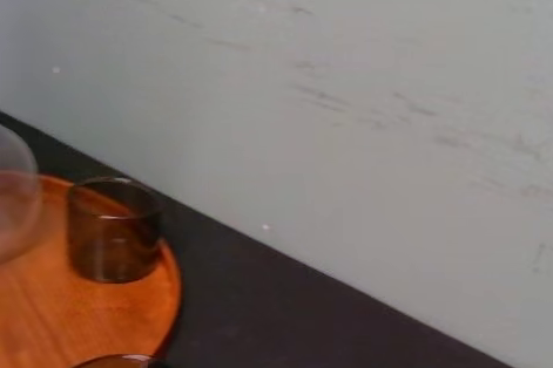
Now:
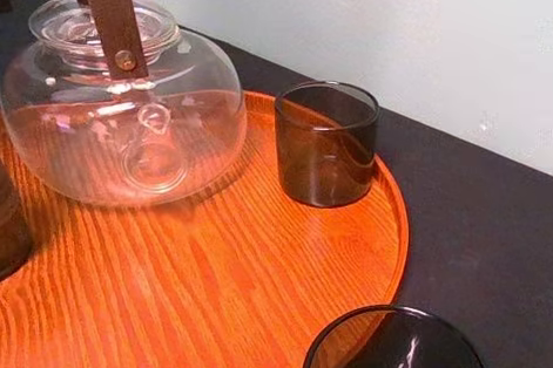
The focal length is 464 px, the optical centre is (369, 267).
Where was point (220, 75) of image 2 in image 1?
[15, 161]
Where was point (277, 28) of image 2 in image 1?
[90, 124]
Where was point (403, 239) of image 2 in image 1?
[173, 311]
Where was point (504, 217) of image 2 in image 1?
[267, 298]
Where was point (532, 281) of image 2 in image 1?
[279, 347]
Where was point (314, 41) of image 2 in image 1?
[124, 140]
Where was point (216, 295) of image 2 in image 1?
out of view
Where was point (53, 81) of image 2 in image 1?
out of view
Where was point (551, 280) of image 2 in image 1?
[294, 346]
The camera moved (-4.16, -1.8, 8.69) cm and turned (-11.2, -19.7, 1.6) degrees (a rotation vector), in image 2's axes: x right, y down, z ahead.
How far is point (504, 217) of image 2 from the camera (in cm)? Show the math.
In image 1: (267, 298)
Lens distortion: small
With the camera's turn undone = (267, 298) rotated by (11.2, 19.7, -1.6) degrees = (428, 207)
Shift in x = 428 − 504 = -76 px
Pixels from centre = 428 − 369 = 59 px
Depth = (focal length × move right − pixels from centre × move ahead) / shift = (464 × (-4.16) − 59 × 8.69) / (-76) = (-1930.24 − 512.71) / (-76) = -2442.95 / (-76) = 32.1 cm
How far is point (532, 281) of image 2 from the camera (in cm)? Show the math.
In image 1: (279, 347)
Lens distortion: small
With the camera's turn undone = (279, 347) rotated by (11.2, 19.7, -1.6) degrees = (442, 255)
Shift in x = 442 − 532 = -90 px
Pixels from centre = 442 − 369 = 73 px
Depth = (focal length × move right − pixels from centre × move ahead) / shift = (464 × (-4.16) − 73 × 8.69) / (-90) = (-1930.24 − 634.37) / (-90) = -2564.61 / (-90) = 28.5 cm
